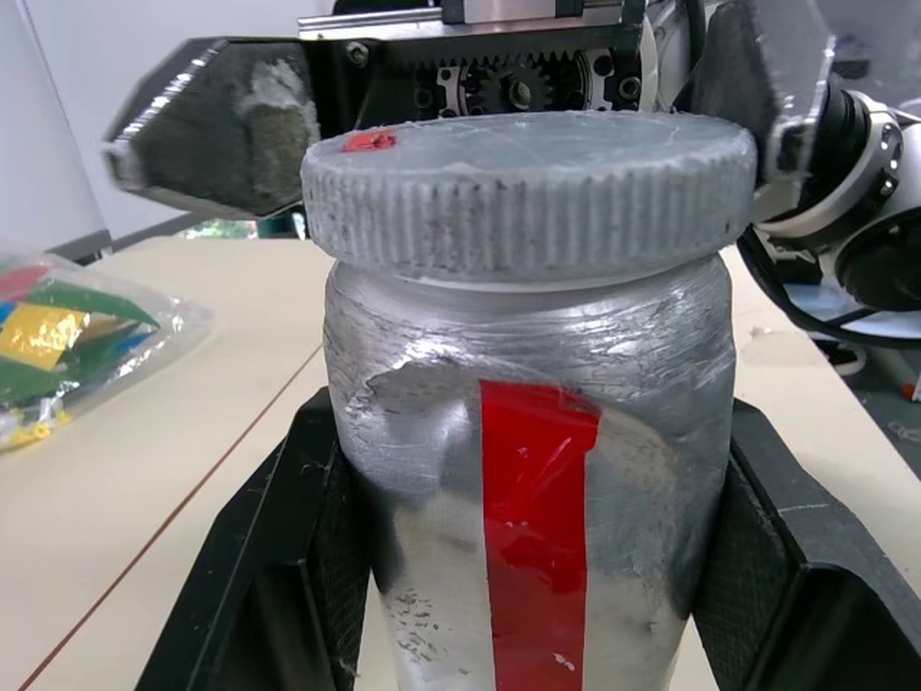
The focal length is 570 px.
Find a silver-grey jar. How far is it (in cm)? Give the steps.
Position in the image: (433, 477)
Edges: (331, 401), (731, 401)
Size in pixels = 731 - 331 = 400 px
True size ≈ 4.6 cm
Depth = focal length * true size / size in pixels = 570 * 4.6 / 400 = 6.6 cm
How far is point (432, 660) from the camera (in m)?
0.077
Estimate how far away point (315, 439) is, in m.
0.072
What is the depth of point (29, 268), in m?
0.408
